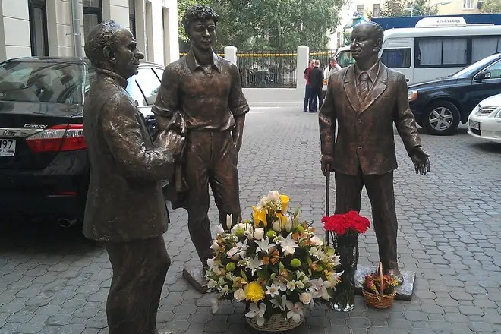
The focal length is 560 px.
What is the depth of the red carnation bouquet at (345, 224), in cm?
379.5
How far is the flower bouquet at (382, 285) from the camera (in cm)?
391.2
